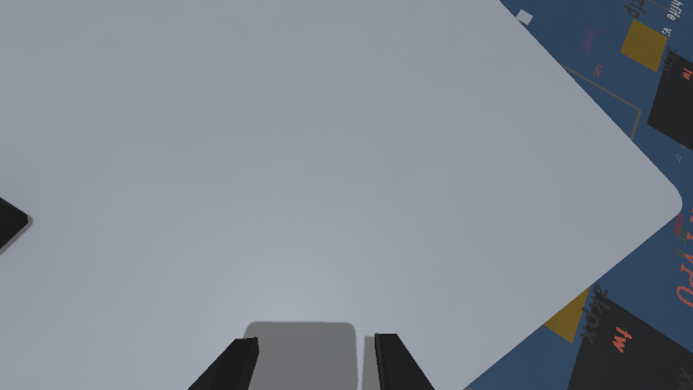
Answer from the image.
For this image, determine the depth of the surface at (25, 232). I need it in inches.

5.4

Please report the distance between the lens and the surface at (232, 196). I need it in inches.

6.1

Tell me which of the surface at (314, 3) and the surface at (507, 301) sits nearer to the lens.

surface at (507, 301)

Is the surface at (641, 194) at a shallower depth than the surface at (224, 322)?

No

What's the distance to the surface at (373, 13) from the camera position, in inches?

8.4

